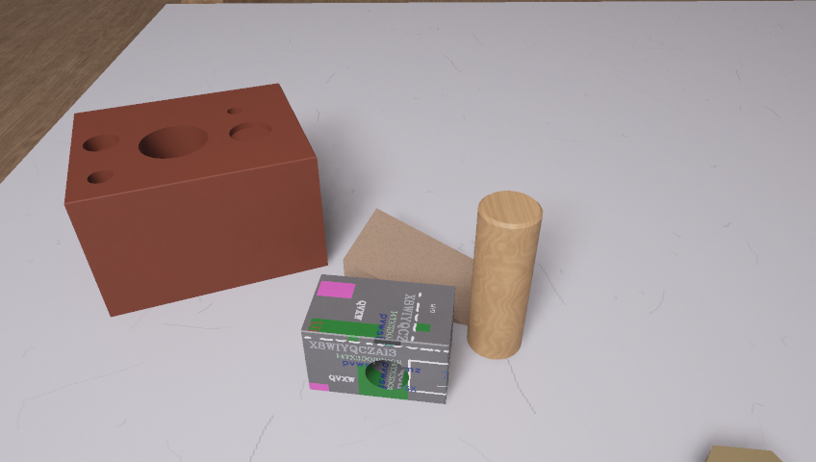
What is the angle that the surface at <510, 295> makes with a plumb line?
0 deg
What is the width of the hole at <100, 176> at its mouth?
12 mm
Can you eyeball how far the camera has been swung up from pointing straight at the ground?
53 deg
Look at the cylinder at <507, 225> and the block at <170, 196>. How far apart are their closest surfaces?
94 mm
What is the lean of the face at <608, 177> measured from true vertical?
90 deg
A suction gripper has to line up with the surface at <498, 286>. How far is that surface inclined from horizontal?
90 deg
